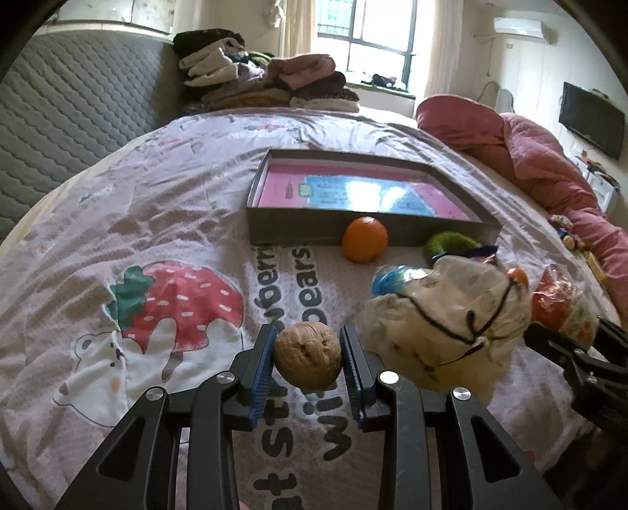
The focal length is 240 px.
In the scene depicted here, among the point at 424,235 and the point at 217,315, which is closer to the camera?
the point at 217,315

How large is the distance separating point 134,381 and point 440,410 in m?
0.17

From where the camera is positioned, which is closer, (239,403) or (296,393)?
(239,403)

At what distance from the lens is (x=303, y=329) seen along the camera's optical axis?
0.356ft

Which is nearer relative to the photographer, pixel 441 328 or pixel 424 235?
pixel 441 328

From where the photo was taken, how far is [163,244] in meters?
0.21

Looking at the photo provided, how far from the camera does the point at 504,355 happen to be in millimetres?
82

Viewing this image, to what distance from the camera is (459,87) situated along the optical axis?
204.7 centimetres

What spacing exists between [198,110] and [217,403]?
4.615ft

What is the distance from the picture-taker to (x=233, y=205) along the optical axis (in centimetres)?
27.3

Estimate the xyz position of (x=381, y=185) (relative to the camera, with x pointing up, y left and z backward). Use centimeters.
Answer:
(12.8, -11.0, -34.5)

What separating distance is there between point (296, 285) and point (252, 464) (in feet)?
0.42

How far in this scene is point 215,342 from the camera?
0.14 m

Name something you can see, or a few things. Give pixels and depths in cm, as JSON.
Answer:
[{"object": "walnut", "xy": [307, 355], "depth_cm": 9.9}, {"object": "shallow grey box", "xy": [298, 232], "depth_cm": 22.1}, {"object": "bed sheet", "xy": [156, 219], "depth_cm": 24.4}]

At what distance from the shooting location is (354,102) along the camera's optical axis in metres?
1.12

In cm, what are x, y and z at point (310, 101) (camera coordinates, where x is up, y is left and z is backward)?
(87.8, -0.2, -104.5)

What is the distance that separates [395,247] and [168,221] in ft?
0.83

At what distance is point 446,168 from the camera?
0.49 metres
